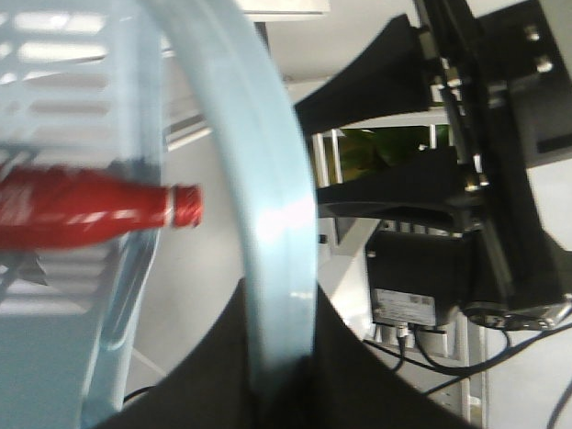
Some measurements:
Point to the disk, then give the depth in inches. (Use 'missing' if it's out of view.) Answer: missing
How far back from the lens is the basket at x=58, y=93? Use inches. Round it. Leave out the unit. (Use 'missing' if it's out of view.) Answer: 11
